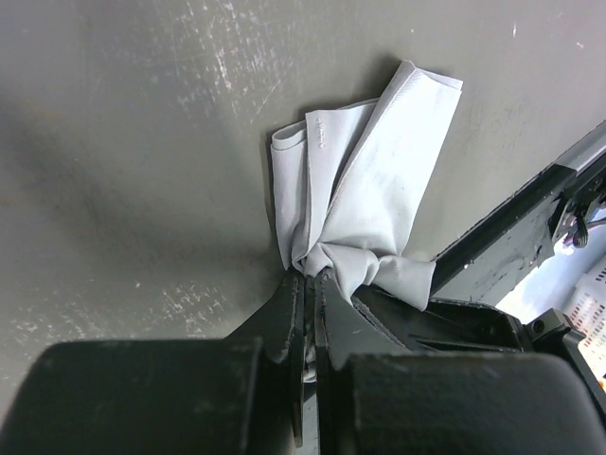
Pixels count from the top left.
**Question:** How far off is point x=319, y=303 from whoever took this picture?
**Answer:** 10.3 centimetres

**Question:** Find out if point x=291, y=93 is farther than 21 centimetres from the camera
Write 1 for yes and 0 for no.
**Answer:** 0

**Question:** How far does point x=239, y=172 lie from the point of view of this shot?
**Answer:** 11.1 centimetres

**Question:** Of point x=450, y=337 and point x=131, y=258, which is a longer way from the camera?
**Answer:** point x=450, y=337

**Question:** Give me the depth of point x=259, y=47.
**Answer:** 9.5 centimetres

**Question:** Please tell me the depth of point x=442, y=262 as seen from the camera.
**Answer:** 27.0 centimetres

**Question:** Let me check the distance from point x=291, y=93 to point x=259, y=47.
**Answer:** 1.6 centimetres

